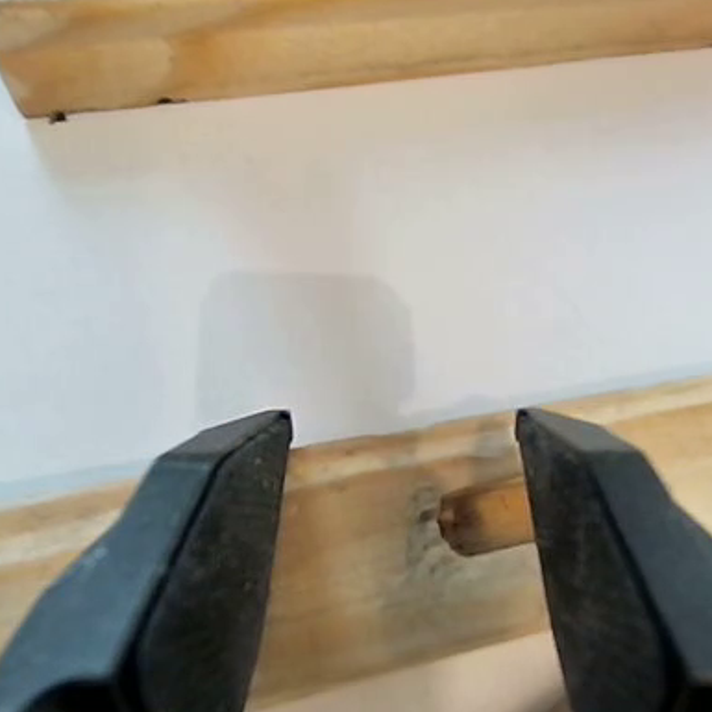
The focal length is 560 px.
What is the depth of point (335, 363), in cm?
12.8
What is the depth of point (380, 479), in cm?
10.8
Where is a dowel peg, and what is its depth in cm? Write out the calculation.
Position in the image: (481, 516)
Edge pixels: (477, 484), (492, 551)
Size in the image = sqrt((492 - 477)^2 + (551 - 484)^2) = 69 px
True size ≈ 1.3 cm
Depth = focal length * true size / size in the image = 560 * 1.3 / 69 = 10.6 cm
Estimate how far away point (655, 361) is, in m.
0.14
